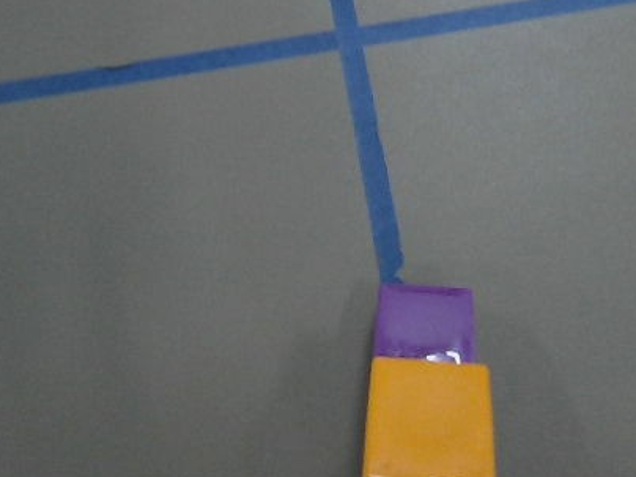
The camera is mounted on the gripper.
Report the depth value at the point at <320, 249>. Depth: 10.6 in.
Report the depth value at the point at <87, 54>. Depth: 12.1 in.
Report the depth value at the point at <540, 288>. Depth: 10.1 in.
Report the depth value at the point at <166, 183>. Depth: 11.2 in.
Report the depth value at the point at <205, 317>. Depth: 10.5 in.
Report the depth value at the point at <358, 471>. Depth: 9.6 in.
